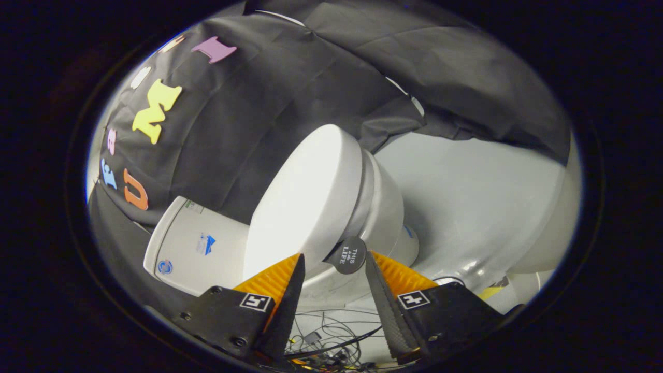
(1) How much distance separates the camera from the spot at [451, 243]? Tell me briefly.
Solution: About 40.1 cm.
(2) The spot at [273, 132] or the spot at [417, 214], which one's closer? Answer in a sentence.
Solution: That would be the spot at [417, 214].
(3) From where this photo was taken, how far away is the spot at [414, 147]? Answer in a sentence.
Solution: The camera is 79.3 cm from the spot at [414, 147].
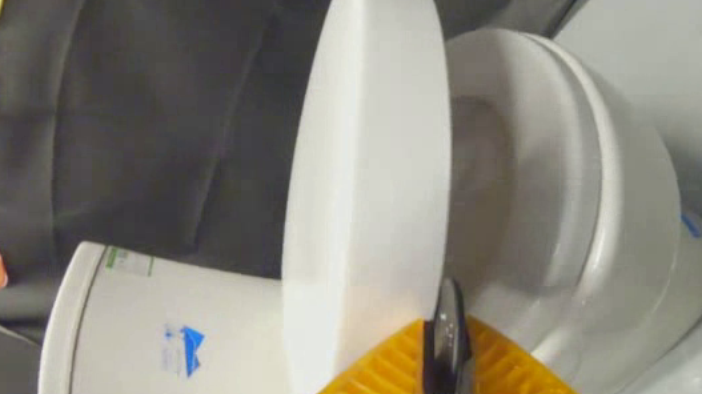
(4) How much distance separates the camera from the spot at [188, 360]? Tell me briefly.
Solution: About 45.3 cm.
(5) The tank at [152, 360] or the black cloth at [179, 1], which one's closer? Answer in a sentence.
Solution: That would be the tank.
(6) From where this photo was taken, how far away is the spot at [176, 268]? Answer in a sentence.
Solution: The camera is 58.1 cm from the spot at [176, 268].
